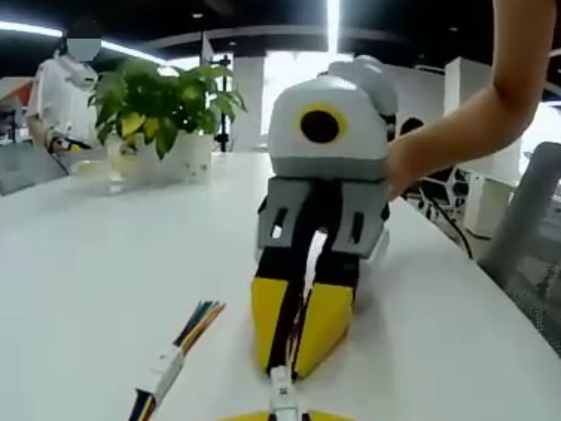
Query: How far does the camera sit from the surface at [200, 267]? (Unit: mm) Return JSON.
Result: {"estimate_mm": 264}
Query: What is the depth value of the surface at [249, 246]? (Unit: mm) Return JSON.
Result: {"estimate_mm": 317}
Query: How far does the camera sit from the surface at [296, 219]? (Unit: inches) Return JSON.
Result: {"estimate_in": 7.5}
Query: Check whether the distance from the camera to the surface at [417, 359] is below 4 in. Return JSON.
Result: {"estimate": false}
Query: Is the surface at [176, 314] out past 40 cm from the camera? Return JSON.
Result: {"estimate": false}
